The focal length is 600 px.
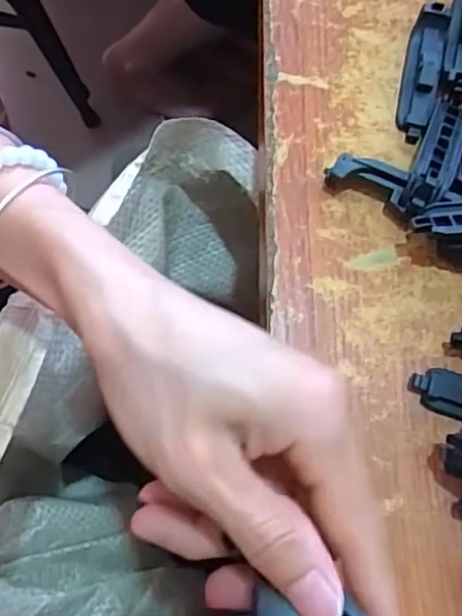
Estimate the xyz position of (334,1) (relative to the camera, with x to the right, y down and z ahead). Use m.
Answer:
(0.058, -0.170, 0.324)

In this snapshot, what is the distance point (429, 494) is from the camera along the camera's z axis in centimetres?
26.6

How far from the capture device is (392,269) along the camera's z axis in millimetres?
290

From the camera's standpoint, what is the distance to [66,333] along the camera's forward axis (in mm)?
326

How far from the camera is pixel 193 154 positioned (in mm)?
366

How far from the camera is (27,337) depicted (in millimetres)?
276

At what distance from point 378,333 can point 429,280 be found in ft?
0.12

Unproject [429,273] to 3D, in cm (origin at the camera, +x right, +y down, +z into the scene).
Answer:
(9.3, -1.7, 29.0)

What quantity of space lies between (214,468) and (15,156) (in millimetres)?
144

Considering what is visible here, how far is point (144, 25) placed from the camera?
840mm

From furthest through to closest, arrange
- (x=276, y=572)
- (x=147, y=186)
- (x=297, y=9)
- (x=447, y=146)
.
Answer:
1. (x=147, y=186)
2. (x=297, y=9)
3. (x=447, y=146)
4. (x=276, y=572)

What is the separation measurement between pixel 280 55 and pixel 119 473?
34.4cm

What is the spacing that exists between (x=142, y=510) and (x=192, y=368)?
0.06 metres

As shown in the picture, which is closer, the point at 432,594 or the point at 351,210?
the point at 432,594

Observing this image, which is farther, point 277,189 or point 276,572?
point 277,189

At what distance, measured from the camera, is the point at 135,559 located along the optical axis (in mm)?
429

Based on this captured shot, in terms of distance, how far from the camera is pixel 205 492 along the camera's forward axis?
169 millimetres

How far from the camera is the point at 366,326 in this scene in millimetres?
282

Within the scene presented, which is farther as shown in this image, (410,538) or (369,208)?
(369,208)

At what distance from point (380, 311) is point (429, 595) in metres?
0.12

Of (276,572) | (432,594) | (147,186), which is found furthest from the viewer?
(147,186)

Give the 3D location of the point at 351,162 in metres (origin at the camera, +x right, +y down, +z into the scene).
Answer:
(0.057, -0.069, 0.284)

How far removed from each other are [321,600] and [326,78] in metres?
0.24
